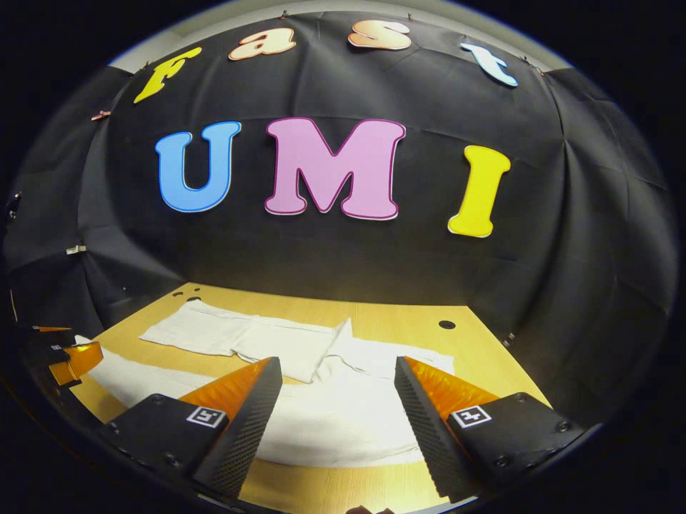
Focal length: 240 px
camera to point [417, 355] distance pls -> 47.6 cm, roughly.
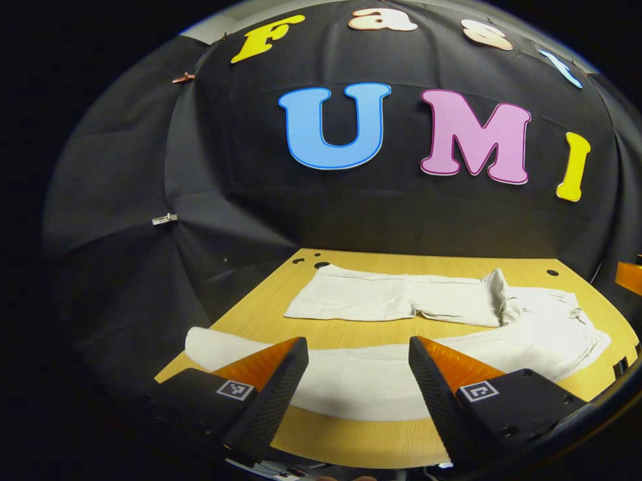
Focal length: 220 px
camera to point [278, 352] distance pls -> 12.2 cm, roughly.
